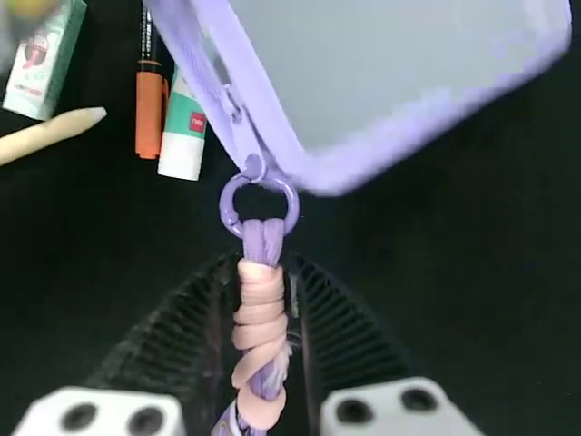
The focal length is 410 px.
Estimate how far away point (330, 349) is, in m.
0.09
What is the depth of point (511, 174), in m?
0.24
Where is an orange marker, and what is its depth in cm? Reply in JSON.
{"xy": [154, 73], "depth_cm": 20.0}
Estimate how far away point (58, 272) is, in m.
0.21
